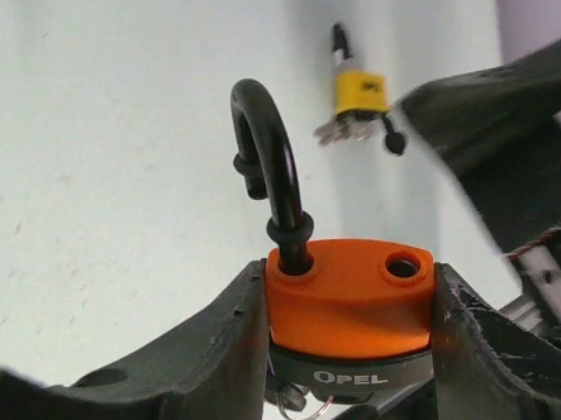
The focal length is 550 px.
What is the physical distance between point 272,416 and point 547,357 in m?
0.40

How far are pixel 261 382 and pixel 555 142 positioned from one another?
0.494ft

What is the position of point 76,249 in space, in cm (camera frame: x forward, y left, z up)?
(34.6, 11.9, -2.4)

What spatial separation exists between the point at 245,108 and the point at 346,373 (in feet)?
0.23

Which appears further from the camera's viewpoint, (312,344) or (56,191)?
(56,191)

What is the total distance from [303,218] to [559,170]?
0.12 meters

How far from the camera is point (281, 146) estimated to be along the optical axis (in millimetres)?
115

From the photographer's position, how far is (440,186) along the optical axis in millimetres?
585

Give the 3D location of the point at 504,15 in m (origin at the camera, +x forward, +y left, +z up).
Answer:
(0.681, -0.295, 0.257)

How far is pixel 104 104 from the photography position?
1.166ft

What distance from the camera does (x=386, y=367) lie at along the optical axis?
0.14m

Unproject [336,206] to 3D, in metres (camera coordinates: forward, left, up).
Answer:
(0.484, -0.051, 0.003)

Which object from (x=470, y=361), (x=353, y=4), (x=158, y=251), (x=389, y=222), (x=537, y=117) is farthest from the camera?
(x=389, y=222)

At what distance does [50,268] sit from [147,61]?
144 mm

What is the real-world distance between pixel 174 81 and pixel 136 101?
3.1 centimetres

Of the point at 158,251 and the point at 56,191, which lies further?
the point at 158,251

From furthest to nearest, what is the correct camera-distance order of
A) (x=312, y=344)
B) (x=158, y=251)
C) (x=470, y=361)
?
(x=158, y=251) > (x=312, y=344) > (x=470, y=361)

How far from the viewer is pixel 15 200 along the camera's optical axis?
0.33 meters

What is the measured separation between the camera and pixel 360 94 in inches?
18.40

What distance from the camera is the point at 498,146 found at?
0.20m

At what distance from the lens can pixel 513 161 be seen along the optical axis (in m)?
0.20

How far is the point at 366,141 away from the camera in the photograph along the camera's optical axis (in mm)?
508

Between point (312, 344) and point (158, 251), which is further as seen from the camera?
point (158, 251)
